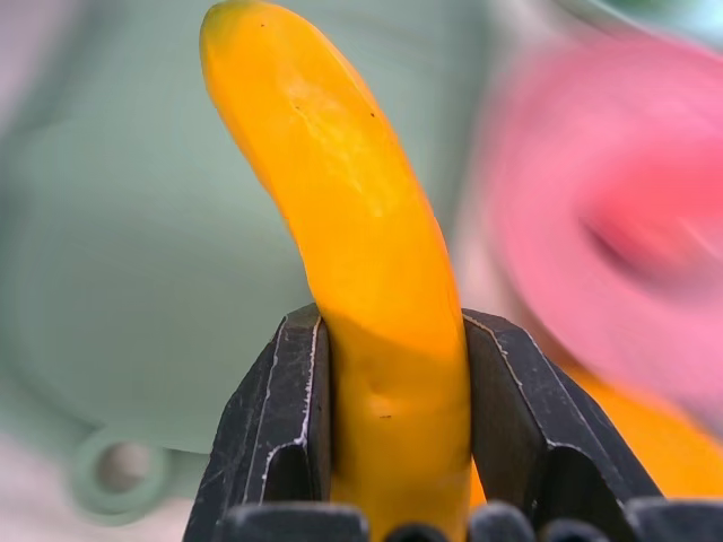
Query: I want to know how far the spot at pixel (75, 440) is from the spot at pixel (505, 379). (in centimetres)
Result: They're about 17.6 cm apart.
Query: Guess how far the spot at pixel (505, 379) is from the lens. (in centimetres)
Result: Depth: 6.7 cm.
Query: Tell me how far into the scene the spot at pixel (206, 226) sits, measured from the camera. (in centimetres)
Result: Approximately 19.8 cm.
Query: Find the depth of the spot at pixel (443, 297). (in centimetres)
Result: Around 7.8 cm.
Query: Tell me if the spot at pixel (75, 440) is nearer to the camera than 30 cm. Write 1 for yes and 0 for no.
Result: 1
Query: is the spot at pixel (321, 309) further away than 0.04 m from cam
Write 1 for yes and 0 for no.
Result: 1
